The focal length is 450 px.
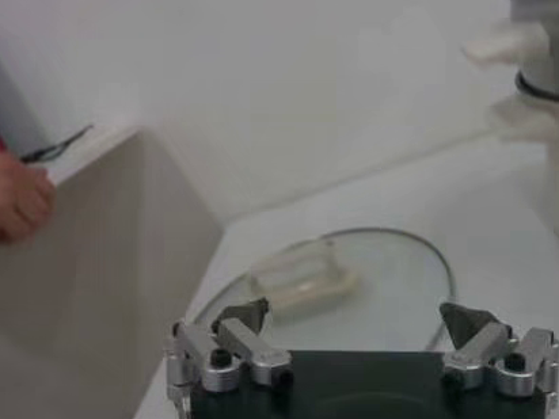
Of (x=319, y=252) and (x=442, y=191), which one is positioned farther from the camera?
(x=442, y=191)

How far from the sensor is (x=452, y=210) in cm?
49.0

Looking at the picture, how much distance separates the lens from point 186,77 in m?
0.66

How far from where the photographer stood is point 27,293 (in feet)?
2.86

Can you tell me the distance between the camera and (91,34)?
656mm

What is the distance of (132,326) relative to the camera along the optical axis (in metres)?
0.88

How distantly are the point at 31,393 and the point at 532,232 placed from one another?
1015mm

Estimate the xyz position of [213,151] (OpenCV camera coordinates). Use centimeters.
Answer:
(-9.9, -9.1, 70.9)

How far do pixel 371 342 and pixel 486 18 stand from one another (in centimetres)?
46.7

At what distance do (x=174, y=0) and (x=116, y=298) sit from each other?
0.53 m

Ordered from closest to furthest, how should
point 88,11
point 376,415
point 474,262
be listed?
point 376,415
point 474,262
point 88,11

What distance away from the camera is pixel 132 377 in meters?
0.94

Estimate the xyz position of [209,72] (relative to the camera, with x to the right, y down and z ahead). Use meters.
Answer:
(-0.098, -0.197, 0.655)

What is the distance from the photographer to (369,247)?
19.31 inches

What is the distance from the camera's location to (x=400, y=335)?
1.172 feet

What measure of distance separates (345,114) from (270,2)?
18.4cm

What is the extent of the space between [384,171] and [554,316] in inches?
15.06

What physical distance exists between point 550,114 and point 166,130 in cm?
55.4

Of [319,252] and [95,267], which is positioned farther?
[95,267]

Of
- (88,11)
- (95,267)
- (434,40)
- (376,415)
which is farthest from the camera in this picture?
(95,267)

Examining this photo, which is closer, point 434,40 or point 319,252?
point 319,252

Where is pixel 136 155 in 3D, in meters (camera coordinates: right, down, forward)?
(-0.219, -0.085, 0.727)

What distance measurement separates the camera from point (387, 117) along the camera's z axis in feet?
2.12
